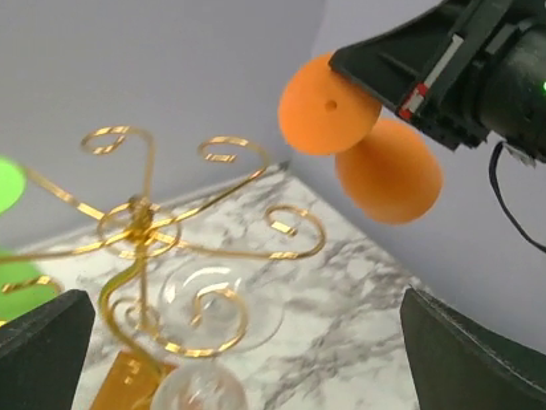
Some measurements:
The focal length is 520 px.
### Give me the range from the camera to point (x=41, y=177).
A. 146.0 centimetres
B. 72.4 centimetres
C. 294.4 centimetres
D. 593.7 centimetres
B.

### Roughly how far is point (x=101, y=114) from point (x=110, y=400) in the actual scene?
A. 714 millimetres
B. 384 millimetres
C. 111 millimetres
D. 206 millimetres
B.

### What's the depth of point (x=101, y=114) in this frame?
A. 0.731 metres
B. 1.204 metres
A.

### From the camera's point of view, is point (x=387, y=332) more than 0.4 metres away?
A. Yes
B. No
A.

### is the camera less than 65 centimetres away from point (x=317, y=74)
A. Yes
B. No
A.

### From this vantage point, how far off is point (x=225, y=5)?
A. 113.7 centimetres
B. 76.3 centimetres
B.

